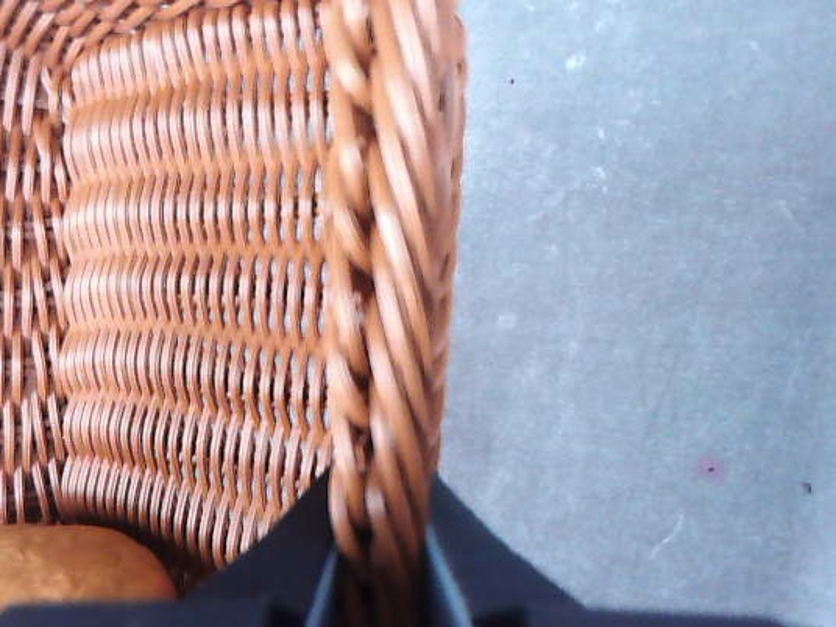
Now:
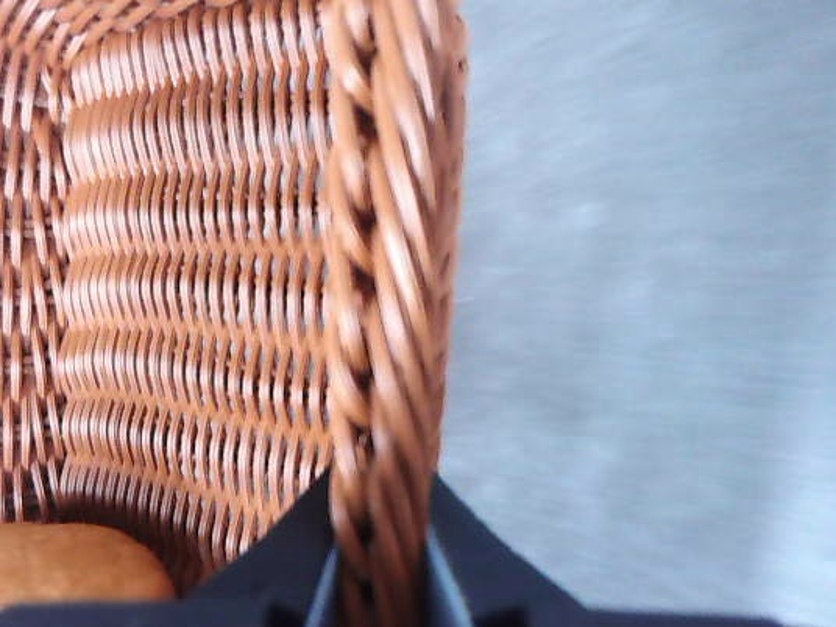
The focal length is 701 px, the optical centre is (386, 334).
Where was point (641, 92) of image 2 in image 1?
[546, 249]
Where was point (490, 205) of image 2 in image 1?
hidden
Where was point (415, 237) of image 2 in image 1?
moved
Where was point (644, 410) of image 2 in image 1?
[538, 449]
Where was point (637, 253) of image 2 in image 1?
[538, 347]
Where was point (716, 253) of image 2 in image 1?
[587, 350]
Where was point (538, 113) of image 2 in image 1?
[481, 256]
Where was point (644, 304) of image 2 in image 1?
[541, 380]
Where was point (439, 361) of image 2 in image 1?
moved
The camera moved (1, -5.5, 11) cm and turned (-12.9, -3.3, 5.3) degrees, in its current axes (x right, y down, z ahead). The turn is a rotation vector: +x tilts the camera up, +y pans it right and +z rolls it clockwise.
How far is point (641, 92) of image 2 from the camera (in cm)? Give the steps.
In image 1: (546, 249)
Lens distortion: small
Without the rotation = (546, 249) rotated by (12.9, 3.3, -5.3) degrees = (583, 61)
Shift in x = 583 - 641 = -58 px
Pixels from centre = 583 - 386 = 197 px
Depth = (focal length * move right - pixels from centre * move ahead) / shift = (701 * 1 - 197 * 11) / (-58) = (701 - 2167) / (-58) = -1466 / (-58) = 25.3 cm
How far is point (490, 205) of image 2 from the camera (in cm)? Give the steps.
In image 1: hidden, so can't triangulate
Depth by eye ≈ 27.6 cm
